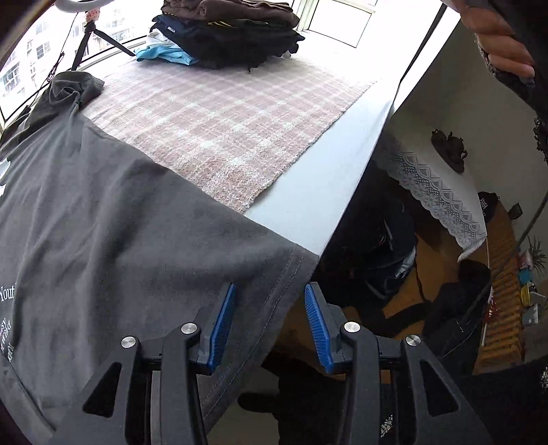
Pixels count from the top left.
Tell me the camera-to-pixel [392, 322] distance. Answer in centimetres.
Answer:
58.8
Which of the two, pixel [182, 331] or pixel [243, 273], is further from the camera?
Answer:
pixel [243, 273]
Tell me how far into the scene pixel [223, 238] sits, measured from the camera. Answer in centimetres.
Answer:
13.3
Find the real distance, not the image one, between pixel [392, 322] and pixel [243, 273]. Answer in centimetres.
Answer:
70.0
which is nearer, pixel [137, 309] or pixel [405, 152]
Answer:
pixel [137, 309]
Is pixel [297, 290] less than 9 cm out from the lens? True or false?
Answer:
False
